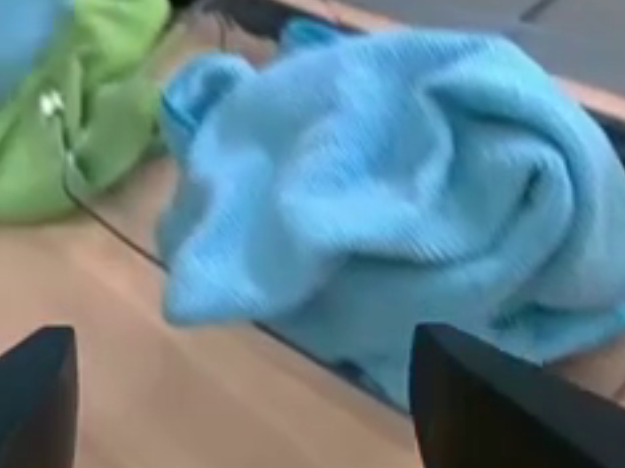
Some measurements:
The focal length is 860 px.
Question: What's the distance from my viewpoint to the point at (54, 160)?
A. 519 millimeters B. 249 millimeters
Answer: A

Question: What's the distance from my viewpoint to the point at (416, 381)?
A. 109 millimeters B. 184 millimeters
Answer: A

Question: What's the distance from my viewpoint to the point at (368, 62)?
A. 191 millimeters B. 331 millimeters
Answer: B

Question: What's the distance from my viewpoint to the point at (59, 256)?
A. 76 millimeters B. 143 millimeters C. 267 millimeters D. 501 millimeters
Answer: D

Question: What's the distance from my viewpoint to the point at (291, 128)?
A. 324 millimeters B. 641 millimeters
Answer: A

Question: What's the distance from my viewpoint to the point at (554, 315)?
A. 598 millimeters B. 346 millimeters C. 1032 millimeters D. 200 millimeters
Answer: B

